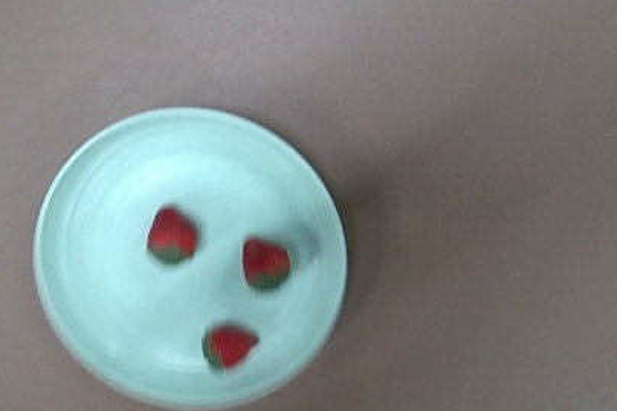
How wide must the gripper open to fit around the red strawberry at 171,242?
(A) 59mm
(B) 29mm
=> B
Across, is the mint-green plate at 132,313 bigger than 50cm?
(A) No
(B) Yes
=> A
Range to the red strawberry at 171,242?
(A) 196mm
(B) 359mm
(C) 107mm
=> B
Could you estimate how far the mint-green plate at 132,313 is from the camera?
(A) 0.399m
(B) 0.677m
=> A
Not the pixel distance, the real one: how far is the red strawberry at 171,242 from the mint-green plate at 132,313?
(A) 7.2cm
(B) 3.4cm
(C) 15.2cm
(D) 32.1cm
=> A
